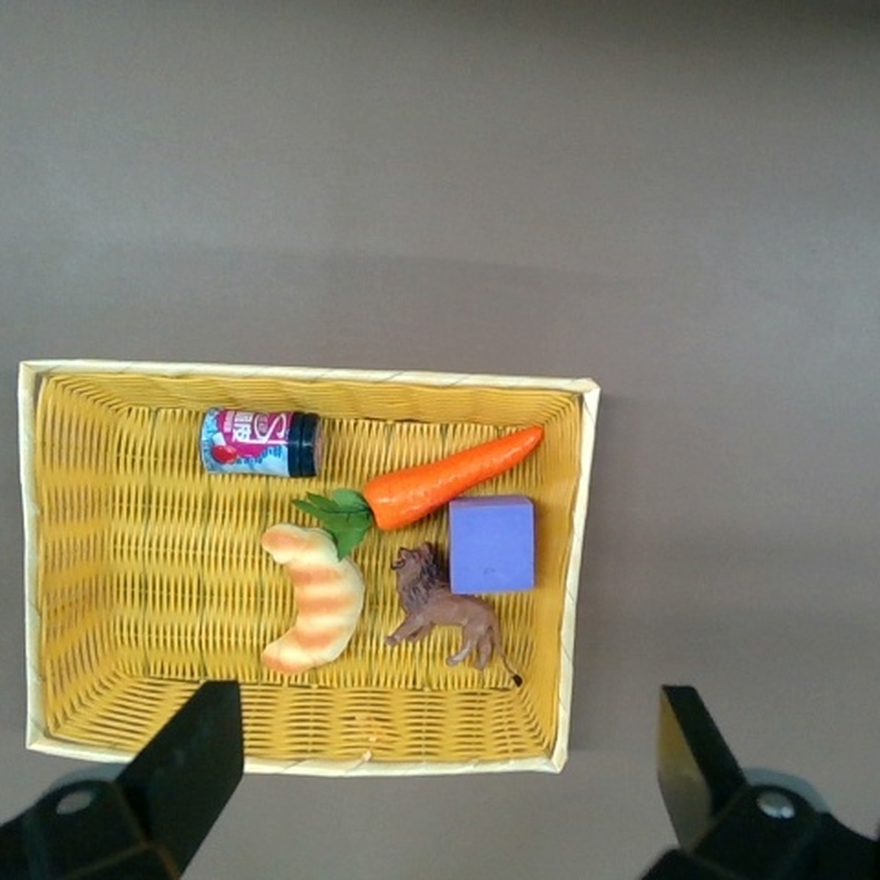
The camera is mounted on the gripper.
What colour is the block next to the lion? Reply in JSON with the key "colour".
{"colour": "purple"}
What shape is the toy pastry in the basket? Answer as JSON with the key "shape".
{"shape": "crescent"}
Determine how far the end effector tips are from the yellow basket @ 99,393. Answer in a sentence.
Distance from the claw tips to the yellow basket @ 99,393 is estimated at 44.7 centimetres.
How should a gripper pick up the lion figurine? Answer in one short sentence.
Grip it gently around the middle of its body, avoiding the thin tail and legs.
